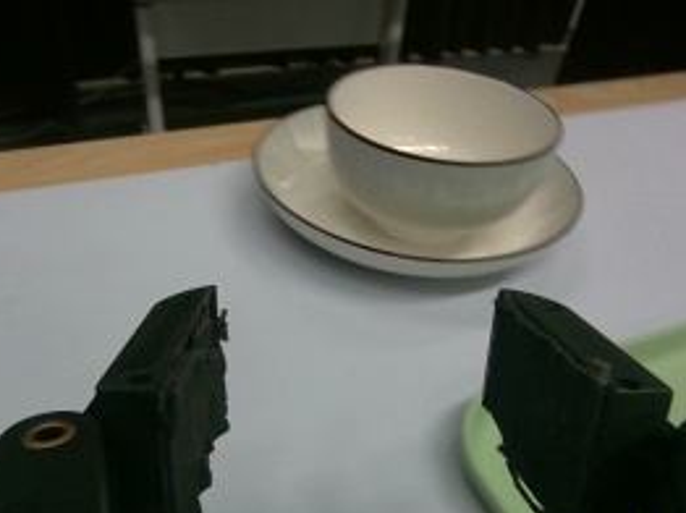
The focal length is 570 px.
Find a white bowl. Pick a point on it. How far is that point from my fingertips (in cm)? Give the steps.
Where the fingertips would meet: pixel (352, 352), depth ≈ 11.4 cm
White bowl: pixel (443, 137), depth ≈ 32.5 cm
Forward = object depth - fingertip depth = 32.5 - 11.4 = 21.1 cm
Right of the fingertips ≈ 7.0 cm
Down from the fingertips ≈ -10.9 cm
Total distance = sqrt(forward^2 + right^2 + down^2) = sqrt(21.1^2 + 7.0^2 + (-10.9)^2) = 24.8 cm
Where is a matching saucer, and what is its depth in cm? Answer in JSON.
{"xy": [310, 202], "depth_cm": 32.9}
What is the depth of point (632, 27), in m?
1.319
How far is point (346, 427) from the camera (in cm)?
22.3
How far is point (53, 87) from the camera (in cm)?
161.5
